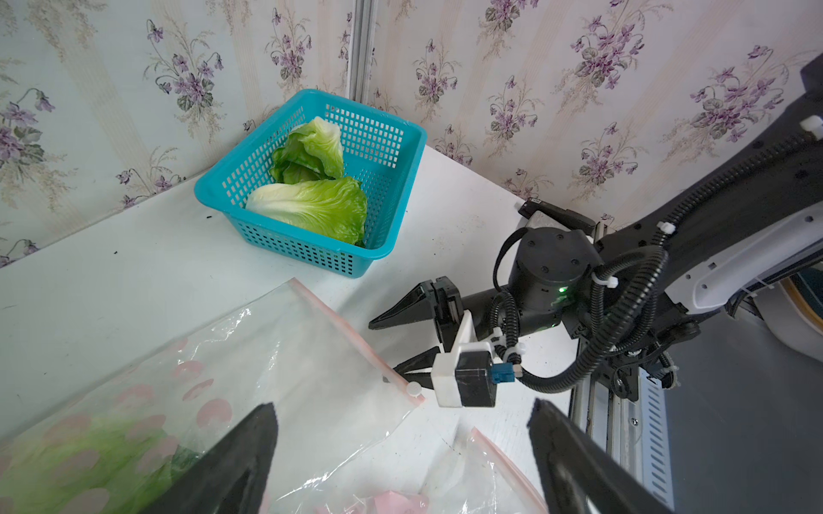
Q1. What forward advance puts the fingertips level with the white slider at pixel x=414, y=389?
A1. 15.9 cm.

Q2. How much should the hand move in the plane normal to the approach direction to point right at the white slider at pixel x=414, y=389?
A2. 0.9 cm right / 18.2 cm down.

